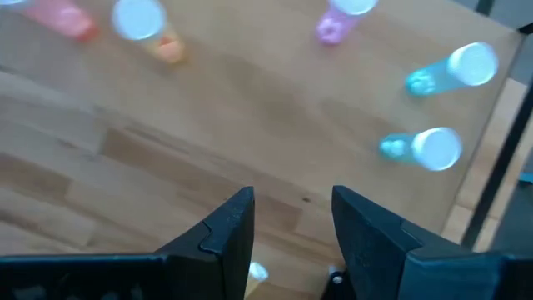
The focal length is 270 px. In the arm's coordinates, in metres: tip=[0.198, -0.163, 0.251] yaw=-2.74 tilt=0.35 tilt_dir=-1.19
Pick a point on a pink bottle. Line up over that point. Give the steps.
Pink bottle: pixel (56, 13)
Where the gripper would land: (283, 171)
Gap right in the image ≈ -0.163 m
Gap up in the image ≈ 0.114 m
Image right, in the arm's axes = (cos(yaw), sin(yaw)) = (cos(-2.74), sin(-2.74)) = (-0.920, -0.391)
Image up, in the arm's axes = (-sin(yaw), cos(yaw)) = (0.391, -0.920)
Move = gap right * image right + gap up * image up = -0.163 * (-0.920, -0.391) + 0.114 * (0.391, -0.920) = (0.195, -0.041) m
Target = tip + move = (0.198, -0.163) + (0.195, -0.041) = (0.393, -0.204) m
Length of the move = sqrt(0.195^2 + (-0.041)^2) = 0.199 m
Lined up before the move (within 0.02 m)? 0.199 >= 0.02, so no
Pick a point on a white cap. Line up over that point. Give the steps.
White cap: pixel (472, 62)
Where the gripper would land: (283, 171)
Gap right in the image ≈ 0.115 m
Gap up in the image ≈ 0.073 m
Image right, in the arm's axes = (cos(yaw), sin(yaw)) = (cos(-2.74), sin(-2.74)) = (-0.920, -0.391)
Image up, in the arm's axes = (-sin(yaw), cos(yaw)) = (0.391, -0.920)
Move = gap right * image right + gap up * image up = 0.115 * (-0.920, -0.391) + 0.073 * (0.391, -0.920) = (-0.077, -0.112) m
Target = tip + move = (0.198, -0.163) + (-0.077, -0.112) = (0.121, -0.275) m
Length of the move = sqrt((-0.077)^2 + (-0.112)^2) = 0.136 m
Lined up before the move (within 0.02 m)? 0.136 >= 0.02, so no
